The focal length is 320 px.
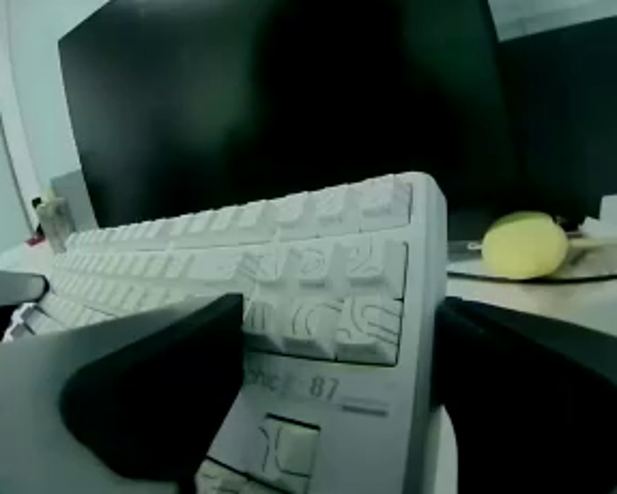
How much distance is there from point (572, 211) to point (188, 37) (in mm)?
503

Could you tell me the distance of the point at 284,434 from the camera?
94 mm

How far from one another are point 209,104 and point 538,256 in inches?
15.67

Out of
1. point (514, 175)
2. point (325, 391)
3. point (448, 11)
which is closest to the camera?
point (325, 391)

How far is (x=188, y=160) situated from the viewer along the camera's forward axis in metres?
0.396

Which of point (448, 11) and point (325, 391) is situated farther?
point (448, 11)

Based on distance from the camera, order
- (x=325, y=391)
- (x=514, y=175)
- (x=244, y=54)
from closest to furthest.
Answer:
(x=325, y=391) < (x=514, y=175) < (x=244, y=54)

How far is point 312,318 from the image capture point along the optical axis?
0.095 metres

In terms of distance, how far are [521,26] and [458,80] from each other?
0.496 feet

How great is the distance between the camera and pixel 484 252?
1.069 ft

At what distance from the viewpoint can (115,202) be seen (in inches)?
19.37

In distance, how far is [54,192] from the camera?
126.1cm

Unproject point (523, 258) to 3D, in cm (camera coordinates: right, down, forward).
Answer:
(21.3, 2.3, 29.4)

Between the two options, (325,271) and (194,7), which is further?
(194,7)

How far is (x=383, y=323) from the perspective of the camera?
8.5 centimetres

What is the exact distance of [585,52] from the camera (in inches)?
8.66

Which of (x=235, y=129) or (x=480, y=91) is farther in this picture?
(x=235, y=129)

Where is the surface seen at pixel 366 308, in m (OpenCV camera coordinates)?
(0.015, 0.017, 0.088)

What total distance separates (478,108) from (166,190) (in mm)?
396

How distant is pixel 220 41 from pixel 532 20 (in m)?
0.370

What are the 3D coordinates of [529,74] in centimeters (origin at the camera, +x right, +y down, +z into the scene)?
(23.5, -16.9, 26.1)

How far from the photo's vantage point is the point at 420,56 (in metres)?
0.245

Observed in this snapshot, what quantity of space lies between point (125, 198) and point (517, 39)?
22.48 inches
